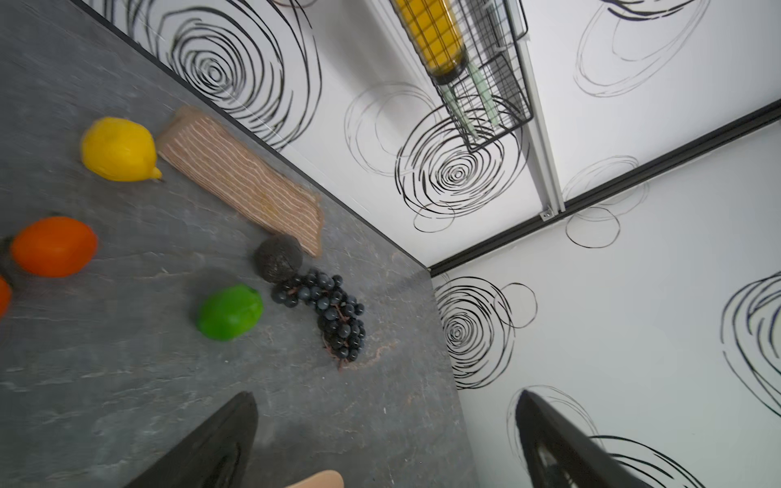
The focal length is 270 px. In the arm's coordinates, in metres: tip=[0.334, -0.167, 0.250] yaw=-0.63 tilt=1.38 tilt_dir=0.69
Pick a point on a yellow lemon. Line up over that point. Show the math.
Yellow lemon: at (118, 143)
Where the gripper would land: (115, 482)
Gap right in the picture ≈ -0.138 m
Gap up in the picture ≈ 0.208 m
Picture right, in the arm's axes = (cos(yaw), sin(yaw)) = (cos(-0.63), sin(-0.63)) = (0.808, -0.589)
Picture up, in the arm's axes = (-sin(yaw), cos(yaw)) = (0.589, 0.808)
Move = gap right × picture right + gap up × picture up = -0.138 × (0.808, -0.589) + 0.208 × (0.589, 0.808) = (0.011, 0.249) m
New position = tip + move = (0.334, -0.167) + (0.011, 0.249) = (0.345, 0.082) m
Distance to move = √(0.011² + 0.249²) = 0.249 m
Lined up before moving (within 0.02 m)? 0.249 ≥ 0.02, so no
